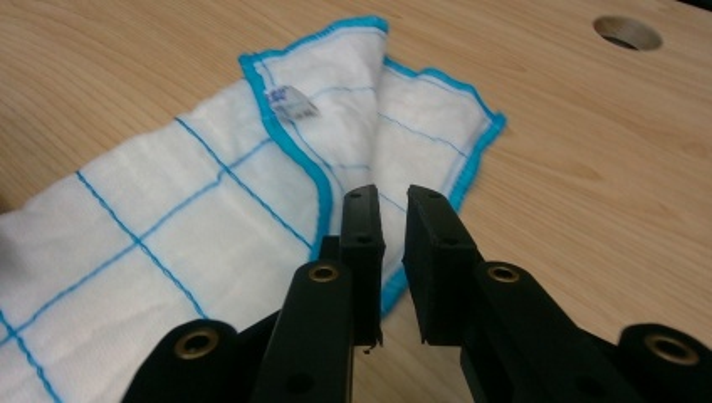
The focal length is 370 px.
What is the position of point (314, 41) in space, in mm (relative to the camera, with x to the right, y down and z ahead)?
(-23, -92, 208)

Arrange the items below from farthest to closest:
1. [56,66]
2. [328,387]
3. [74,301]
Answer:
[56,66]
[74,301]
[328,387]

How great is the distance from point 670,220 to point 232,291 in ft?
0.68

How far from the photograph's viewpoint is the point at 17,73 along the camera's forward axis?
0.21m

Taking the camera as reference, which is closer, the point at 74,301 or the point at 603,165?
the point at 74,301

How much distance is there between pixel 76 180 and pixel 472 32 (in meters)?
0.26

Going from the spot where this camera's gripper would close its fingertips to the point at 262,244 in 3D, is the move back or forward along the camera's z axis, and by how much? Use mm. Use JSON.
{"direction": "forward", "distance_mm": 43}

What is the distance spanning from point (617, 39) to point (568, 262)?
0.23m

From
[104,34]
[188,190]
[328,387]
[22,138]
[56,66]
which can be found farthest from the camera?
[104,34]

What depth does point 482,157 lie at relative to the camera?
0.633ft

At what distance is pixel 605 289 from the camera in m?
0.15

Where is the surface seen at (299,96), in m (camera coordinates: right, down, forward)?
(-0.026, -0.050, 0.172)

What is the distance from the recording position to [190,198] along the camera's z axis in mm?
161

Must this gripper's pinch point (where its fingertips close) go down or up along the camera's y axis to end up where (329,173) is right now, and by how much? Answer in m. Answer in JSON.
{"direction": "up", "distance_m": 0.020}

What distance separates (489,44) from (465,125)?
102 mm

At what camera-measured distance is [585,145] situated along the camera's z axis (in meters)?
0.20

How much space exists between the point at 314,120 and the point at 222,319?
0.311 ft

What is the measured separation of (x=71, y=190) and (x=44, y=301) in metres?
0.05

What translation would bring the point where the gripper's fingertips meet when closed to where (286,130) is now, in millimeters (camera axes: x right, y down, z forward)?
(-39, -41, 50)

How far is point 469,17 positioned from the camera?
0.28 m

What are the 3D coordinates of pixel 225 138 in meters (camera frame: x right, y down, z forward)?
(-0.060, -0.030, 0.168)

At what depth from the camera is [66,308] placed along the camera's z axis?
0.443ft

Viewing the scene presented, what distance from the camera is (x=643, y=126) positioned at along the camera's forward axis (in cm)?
21.4

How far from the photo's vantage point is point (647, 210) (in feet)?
0.58

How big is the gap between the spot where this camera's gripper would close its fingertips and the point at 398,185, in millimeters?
66
